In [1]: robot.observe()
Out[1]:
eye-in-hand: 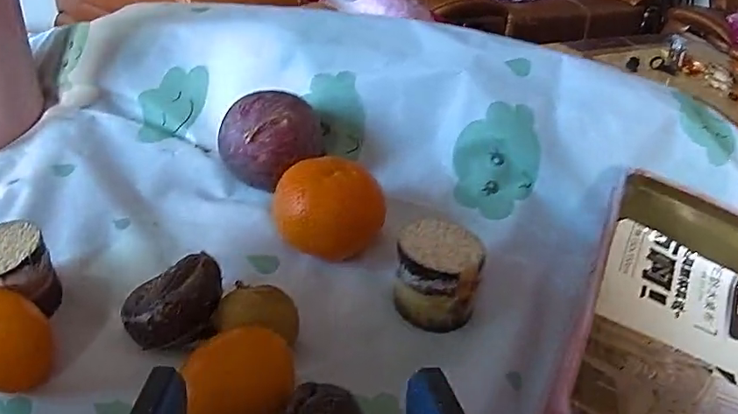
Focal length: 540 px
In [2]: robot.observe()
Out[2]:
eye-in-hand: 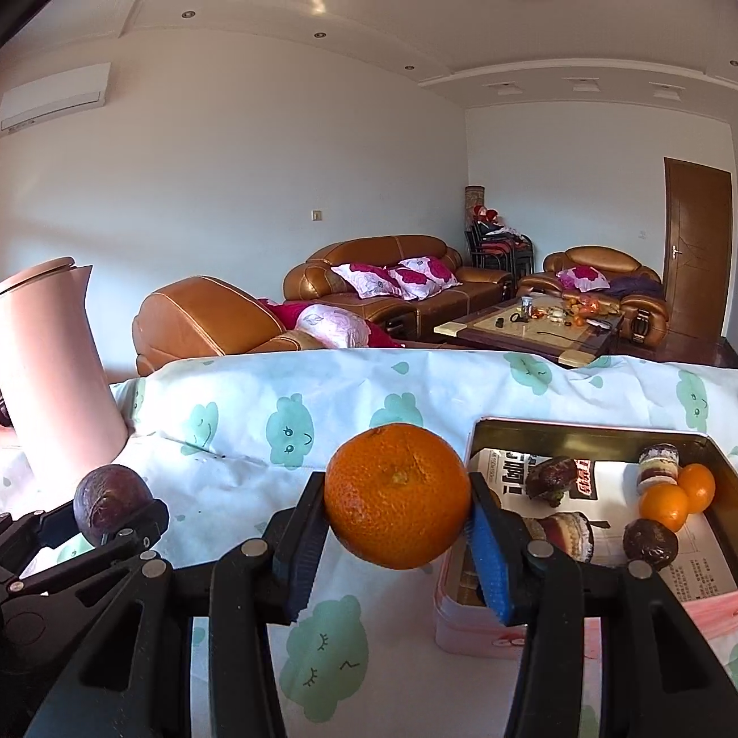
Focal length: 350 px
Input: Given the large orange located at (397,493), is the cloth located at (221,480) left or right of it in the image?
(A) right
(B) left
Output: (B) left
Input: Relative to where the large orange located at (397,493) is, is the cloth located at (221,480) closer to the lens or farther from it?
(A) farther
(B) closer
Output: (A) farther
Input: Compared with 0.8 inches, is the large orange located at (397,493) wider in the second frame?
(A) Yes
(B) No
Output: (A) Yes
